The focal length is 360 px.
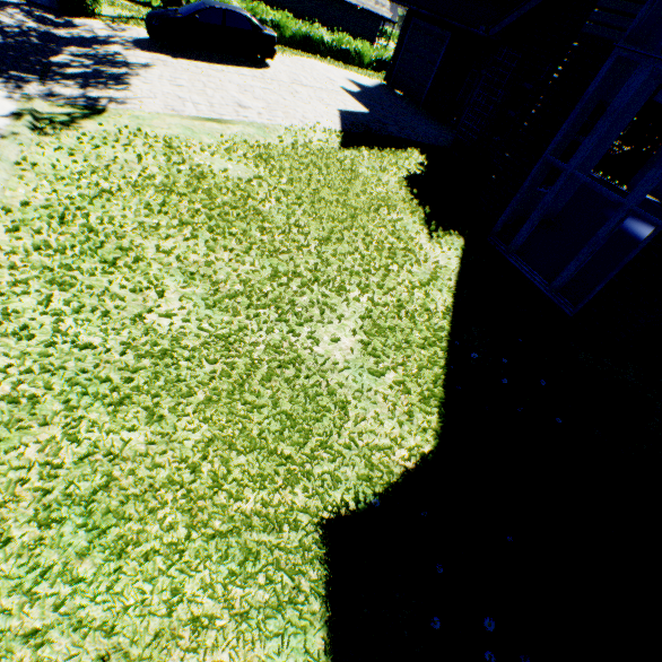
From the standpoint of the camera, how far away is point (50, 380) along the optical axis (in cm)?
382

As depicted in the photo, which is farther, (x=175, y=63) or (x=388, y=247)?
(x=175, y=63)

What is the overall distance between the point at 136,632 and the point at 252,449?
5.49 ft

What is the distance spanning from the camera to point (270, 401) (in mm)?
4314

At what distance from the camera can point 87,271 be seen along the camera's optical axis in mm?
5093

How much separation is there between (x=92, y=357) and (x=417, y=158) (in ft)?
33.7

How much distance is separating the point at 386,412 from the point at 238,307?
8.64 ft

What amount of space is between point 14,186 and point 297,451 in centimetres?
646

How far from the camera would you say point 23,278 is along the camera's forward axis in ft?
15.3

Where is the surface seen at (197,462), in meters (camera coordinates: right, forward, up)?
(-1.34, 3.61, -1.32)

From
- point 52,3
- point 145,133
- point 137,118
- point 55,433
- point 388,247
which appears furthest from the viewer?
point 52,3

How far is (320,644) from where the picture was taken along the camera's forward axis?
9.53ft

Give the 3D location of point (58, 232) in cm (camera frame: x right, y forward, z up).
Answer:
(-416, 550, 151)

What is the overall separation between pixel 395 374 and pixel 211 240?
389 centimetres

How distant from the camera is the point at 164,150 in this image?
7.83 metres

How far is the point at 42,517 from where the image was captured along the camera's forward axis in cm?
296

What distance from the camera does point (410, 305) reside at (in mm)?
6096

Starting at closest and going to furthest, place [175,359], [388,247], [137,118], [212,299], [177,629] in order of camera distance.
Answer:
[177,629], [175,359], [212,299], [388,247], [137,118]

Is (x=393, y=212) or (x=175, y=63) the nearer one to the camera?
(x=393, y=212)

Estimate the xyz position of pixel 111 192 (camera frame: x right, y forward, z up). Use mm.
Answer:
(-4038, 6644, 2547)

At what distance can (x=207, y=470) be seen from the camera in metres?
3.65

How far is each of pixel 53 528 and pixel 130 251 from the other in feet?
13.4
